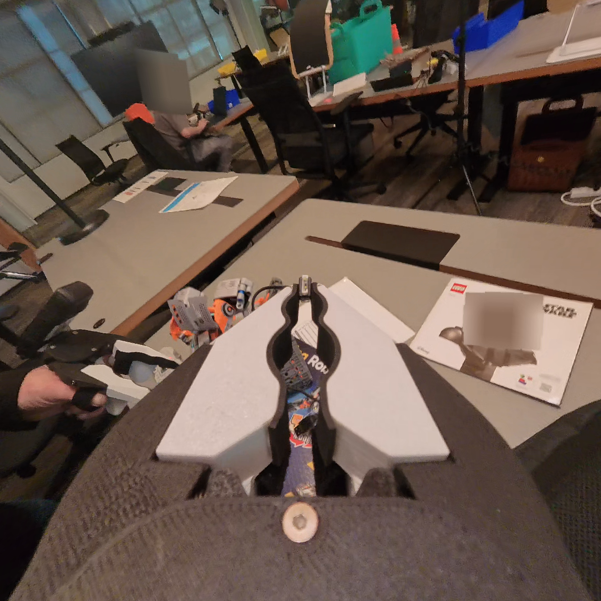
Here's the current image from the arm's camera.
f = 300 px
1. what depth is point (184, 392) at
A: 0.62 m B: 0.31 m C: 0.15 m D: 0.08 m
D
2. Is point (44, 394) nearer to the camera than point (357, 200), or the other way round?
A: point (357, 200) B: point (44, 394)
B
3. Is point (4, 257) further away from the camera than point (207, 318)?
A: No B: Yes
B
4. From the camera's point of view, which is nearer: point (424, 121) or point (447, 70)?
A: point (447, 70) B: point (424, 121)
A
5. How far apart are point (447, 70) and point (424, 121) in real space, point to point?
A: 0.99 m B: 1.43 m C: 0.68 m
A
